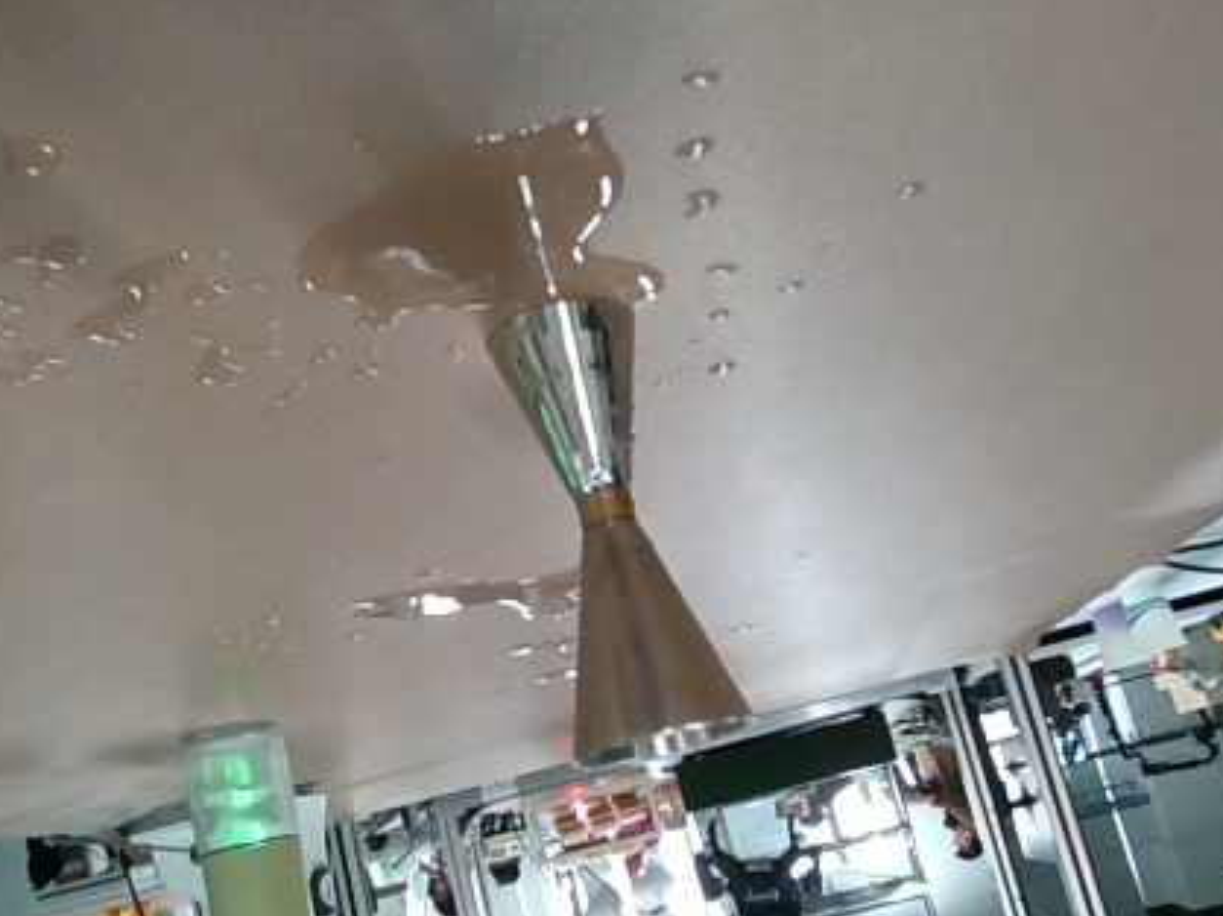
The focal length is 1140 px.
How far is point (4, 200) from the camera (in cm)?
20.6
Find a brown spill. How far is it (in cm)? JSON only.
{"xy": [487, 229], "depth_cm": 25.5}
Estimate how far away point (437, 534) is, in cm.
46.8
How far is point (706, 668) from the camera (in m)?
0.276
